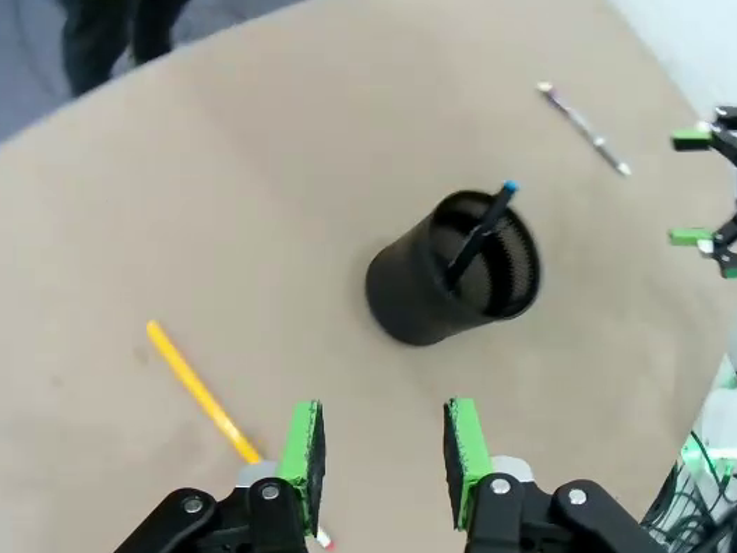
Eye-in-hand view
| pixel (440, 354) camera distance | 369 millimeters |
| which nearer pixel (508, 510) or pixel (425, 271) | pixel (508, 510) |
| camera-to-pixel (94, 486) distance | 259 millimeters |
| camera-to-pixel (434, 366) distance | 365 millimeters |
